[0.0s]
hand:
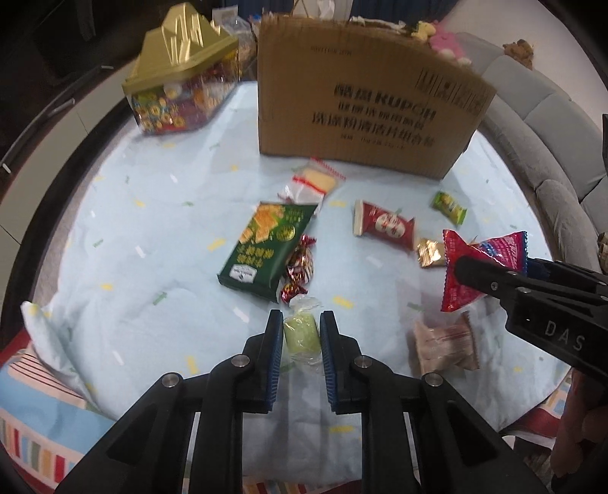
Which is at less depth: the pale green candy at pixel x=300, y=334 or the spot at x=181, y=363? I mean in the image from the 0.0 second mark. The pale green candy at pixel x=300, y=334.
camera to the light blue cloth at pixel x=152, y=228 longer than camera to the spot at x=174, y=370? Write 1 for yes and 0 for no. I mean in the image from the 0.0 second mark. 1
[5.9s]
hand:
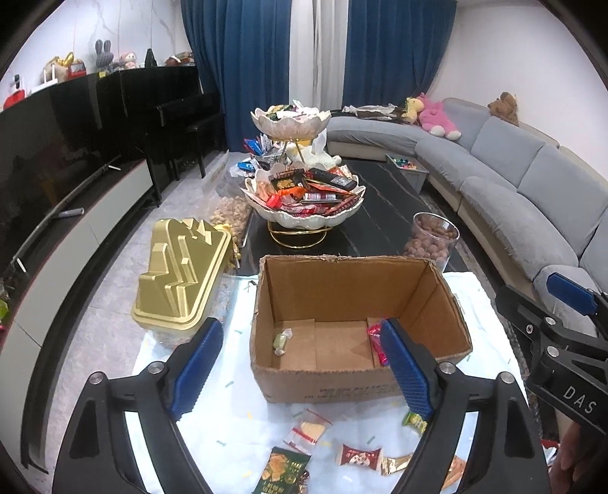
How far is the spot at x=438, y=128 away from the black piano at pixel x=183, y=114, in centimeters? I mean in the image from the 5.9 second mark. Around 220 centimeters.
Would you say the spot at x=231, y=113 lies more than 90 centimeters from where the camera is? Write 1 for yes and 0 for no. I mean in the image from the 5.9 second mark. 1
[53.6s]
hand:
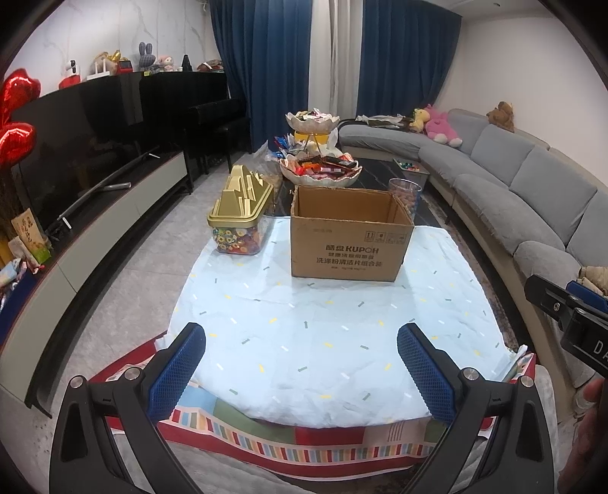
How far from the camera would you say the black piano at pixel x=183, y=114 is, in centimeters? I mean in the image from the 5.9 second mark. Around 139 centimeters.
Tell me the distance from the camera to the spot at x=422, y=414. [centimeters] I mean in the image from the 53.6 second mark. Around 27 centimeters.
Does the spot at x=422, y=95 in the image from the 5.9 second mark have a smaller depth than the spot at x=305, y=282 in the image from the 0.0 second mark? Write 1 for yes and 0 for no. 0
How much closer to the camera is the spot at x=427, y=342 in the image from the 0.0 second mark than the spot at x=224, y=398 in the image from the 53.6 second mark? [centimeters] 16 centimeters.
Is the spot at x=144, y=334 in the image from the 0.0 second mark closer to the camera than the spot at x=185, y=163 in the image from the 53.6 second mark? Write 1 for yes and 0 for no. 1
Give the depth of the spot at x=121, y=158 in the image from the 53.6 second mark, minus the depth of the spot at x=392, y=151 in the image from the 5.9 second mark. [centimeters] -49 centimeters.
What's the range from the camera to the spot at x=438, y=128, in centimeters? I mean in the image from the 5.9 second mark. Around 164 centimeters.
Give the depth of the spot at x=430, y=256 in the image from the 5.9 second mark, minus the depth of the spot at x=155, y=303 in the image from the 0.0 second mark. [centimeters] 22 centimeters.
